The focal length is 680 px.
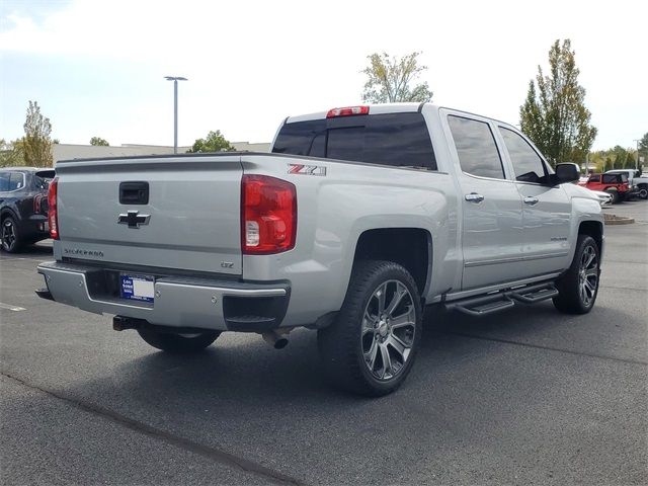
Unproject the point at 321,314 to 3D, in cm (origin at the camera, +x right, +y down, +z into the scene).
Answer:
(-1, 41, 392)

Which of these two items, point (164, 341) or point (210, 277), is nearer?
point (210, 277)

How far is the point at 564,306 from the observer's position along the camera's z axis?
708 centimetres

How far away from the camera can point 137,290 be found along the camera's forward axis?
159 inches

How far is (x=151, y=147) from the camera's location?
73438mm

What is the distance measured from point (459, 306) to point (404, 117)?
1.53 metres

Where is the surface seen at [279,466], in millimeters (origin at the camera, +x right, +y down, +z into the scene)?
(-211, 1070, 3250)

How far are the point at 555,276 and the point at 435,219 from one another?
2.52 meters

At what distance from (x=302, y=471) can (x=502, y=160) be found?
3656mm

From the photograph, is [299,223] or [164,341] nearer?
[299,223]

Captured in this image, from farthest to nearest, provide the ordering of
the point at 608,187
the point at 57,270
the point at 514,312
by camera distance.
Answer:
the point at 608,187 → the point at 514,312 → the point at 57,270

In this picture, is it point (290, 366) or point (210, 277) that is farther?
point (290, 366)

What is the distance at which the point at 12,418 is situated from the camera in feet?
12.7

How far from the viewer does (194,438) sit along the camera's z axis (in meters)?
3.60

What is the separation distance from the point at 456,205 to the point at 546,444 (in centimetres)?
199

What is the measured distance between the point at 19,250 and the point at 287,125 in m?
9.06

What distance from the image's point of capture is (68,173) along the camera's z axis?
4539 millimetres

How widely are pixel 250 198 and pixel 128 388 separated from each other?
1730mm

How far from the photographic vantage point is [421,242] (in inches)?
190

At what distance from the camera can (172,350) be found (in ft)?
17.3

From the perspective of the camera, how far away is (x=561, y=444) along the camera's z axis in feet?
11.6

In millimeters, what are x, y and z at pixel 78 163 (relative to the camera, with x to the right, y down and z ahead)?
(-1611, -522, 4449)

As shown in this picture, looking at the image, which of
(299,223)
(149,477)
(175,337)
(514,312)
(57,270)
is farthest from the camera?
(514,312)
